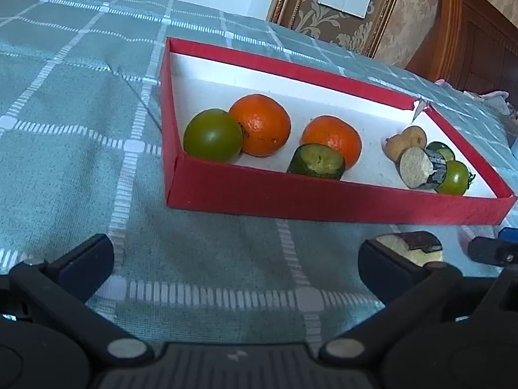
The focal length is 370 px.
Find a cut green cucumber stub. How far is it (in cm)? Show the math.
Location: (316, 161)
Edges: (292, 157), (345, 164)
Span in pixels = sqrt((345 - 292)^2 + (164 - 157)^2) = 53 px
Actual span ≈ 3.3 cm
Distance from the camera = focal length * actual span / span in pixels = 370 * 3.3 / 53 = 23.0 cm
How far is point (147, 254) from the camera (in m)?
0.160
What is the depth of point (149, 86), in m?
0.301
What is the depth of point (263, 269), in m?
0.173
